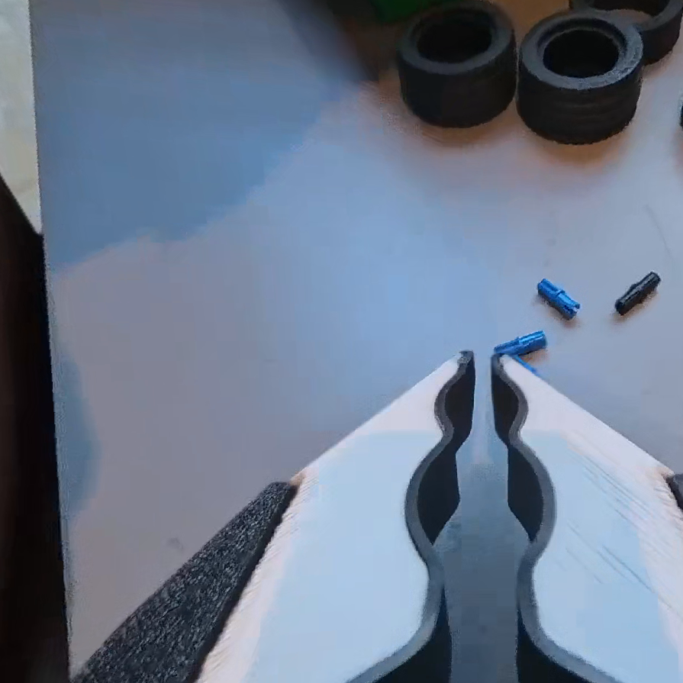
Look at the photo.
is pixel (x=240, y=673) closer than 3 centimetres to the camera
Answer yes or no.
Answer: No
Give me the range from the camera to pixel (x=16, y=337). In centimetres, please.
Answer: 23.9 centimetres
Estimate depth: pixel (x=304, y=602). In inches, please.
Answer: 2.9 inches
